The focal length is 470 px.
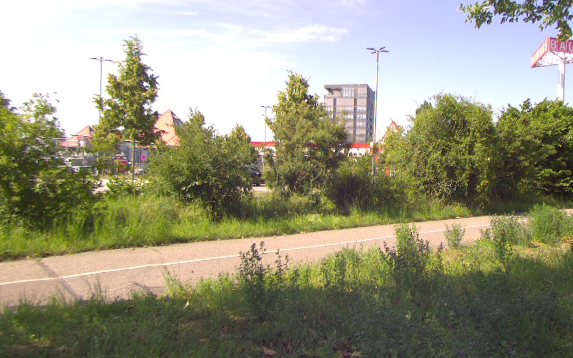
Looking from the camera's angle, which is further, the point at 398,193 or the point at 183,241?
the point at 398,193

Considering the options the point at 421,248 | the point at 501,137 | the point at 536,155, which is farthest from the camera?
the point at 536,155

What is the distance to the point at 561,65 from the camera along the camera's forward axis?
6584 centimetres

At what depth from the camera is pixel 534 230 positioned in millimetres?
9568

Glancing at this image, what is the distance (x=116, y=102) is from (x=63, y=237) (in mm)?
10162

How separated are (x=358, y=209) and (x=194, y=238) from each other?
18.6 feet

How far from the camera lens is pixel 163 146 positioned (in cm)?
1133

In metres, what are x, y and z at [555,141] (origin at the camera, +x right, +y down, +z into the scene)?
(12.71, -1.67, 21.19)

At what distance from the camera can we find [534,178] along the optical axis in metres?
19.5

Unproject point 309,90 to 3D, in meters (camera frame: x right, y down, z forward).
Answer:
(1.14, -4.13, 22.48)

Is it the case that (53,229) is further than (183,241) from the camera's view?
No

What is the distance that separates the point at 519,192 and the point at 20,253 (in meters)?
19.6

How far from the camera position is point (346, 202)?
1424cm

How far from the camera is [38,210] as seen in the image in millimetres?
9347

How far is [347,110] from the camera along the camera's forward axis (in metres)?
13.9

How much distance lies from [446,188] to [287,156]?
644cm

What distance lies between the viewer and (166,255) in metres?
8.03

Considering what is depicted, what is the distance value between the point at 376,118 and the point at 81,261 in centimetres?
3741

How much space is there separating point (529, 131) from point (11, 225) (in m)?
19.5

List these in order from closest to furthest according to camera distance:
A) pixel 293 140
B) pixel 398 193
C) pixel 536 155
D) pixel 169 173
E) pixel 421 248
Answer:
pixel 421 248
pixel 169 173
pixel 293 140
pixel 398 193
pixel 536 155

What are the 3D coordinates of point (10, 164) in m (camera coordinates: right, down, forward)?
(-4.95, -0.25, 8.75)

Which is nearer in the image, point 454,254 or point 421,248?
point 454,254

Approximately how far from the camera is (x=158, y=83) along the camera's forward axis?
1855 centimetres
